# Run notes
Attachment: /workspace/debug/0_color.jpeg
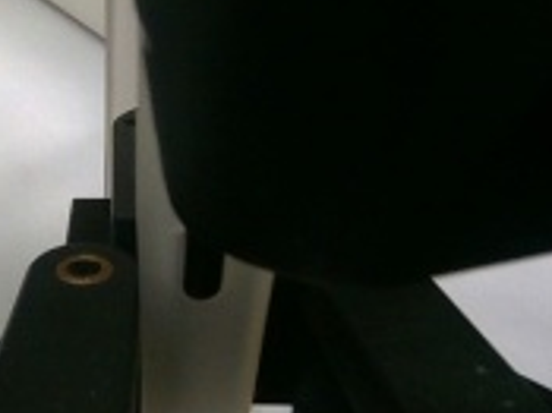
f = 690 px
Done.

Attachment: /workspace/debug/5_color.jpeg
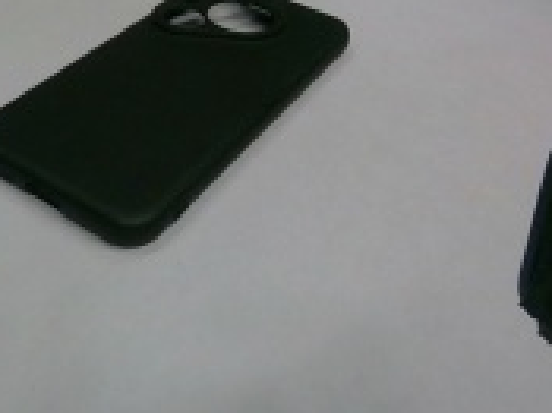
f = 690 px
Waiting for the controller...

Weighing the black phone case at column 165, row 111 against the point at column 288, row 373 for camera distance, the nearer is the point at column 288, row 373.
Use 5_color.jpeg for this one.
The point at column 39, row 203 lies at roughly 8 inches from the camera.
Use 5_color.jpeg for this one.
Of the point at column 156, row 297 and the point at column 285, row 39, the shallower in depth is the point at column 156, row 297.
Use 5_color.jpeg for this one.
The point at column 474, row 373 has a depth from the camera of 8 inches.
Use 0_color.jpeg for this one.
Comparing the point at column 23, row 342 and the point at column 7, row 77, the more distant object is the point at column 7, row 77.
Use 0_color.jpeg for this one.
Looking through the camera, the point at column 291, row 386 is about 3 inches away.
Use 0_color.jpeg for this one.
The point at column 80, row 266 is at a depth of 3 inches.
